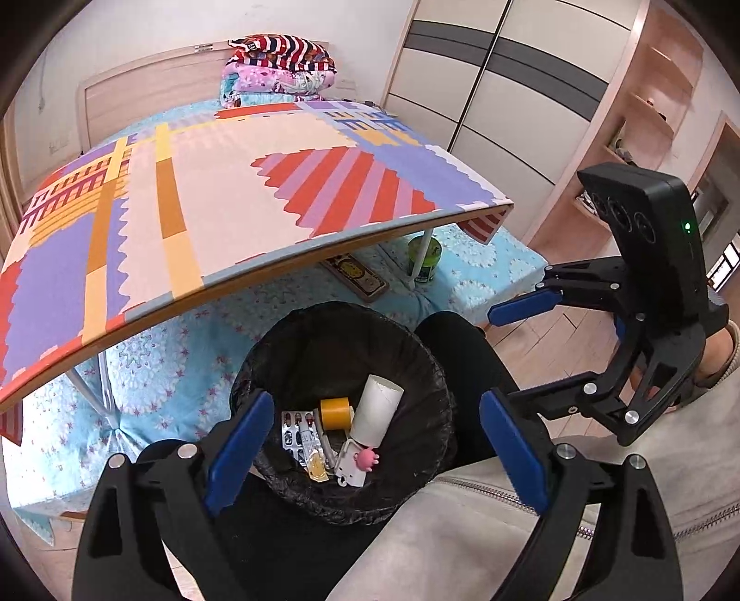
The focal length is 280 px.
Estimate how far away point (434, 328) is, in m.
0.481
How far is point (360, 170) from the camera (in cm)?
34.3
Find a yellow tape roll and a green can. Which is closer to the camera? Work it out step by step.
Yellow tape roll: pixel (336, 413), depth ≈ 38.2 cm
Green can: pixel (428, 261), depth ≈ 59.0 cm
Comparison: 38.2 < 59.0
Closer: yellow tape roll
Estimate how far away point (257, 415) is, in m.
0.099
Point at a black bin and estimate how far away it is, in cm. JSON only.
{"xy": [324, 352], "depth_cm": 36.1}
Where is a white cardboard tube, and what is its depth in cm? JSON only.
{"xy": [377, 409], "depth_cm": 38.4}
